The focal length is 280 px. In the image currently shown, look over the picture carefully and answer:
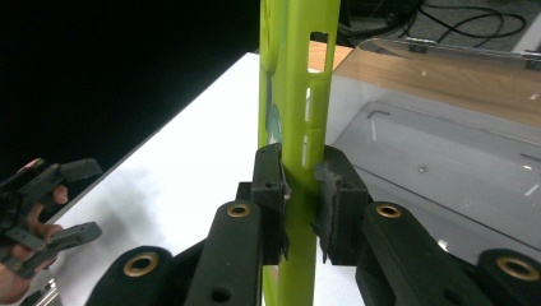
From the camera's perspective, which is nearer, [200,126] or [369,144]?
[369,144]

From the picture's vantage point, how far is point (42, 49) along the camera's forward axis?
1.798 feet

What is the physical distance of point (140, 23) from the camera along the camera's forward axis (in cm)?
69.9

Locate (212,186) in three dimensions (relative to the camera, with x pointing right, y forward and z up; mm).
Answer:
(-81, 396, -48)

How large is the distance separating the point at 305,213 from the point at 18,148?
2.265ft

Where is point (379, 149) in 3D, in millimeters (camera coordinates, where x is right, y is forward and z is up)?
(138, 345, 5)

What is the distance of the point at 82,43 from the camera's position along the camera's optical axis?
1.972 feet

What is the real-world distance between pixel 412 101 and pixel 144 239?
41.1cm

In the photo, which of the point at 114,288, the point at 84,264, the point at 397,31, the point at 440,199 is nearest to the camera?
the point at 114,288

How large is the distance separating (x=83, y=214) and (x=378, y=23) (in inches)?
64.38

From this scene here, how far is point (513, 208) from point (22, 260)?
477mm

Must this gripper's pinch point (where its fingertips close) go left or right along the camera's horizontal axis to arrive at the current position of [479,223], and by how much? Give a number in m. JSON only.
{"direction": "right", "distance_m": 0.192}

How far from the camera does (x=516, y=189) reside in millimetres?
271

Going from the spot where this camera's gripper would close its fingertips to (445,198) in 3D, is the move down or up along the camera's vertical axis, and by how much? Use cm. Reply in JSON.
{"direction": "down", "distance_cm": 3.8}

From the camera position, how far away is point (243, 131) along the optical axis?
44.5cm

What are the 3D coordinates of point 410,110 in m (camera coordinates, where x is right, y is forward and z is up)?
(0.187, 0.366, 0.057)

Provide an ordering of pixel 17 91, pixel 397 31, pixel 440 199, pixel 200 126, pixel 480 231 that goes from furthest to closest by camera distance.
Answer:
pixel 397 31 → pixel 17 91 → pixel 200 126 → pixel 440 199 → pixel 480 231

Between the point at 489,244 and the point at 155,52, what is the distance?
0.80 meters

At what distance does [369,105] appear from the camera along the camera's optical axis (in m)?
0.39

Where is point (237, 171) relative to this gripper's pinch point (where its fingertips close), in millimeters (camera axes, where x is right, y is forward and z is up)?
(-54, 286, -18)

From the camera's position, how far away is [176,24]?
786mm

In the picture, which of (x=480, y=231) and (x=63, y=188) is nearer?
(x=480, y=231)

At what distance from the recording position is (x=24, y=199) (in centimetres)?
30.9

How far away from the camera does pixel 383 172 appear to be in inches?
12.82

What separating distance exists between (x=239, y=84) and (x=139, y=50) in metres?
0.36

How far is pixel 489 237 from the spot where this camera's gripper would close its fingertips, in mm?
250

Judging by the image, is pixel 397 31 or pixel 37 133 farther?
pixel 397 31
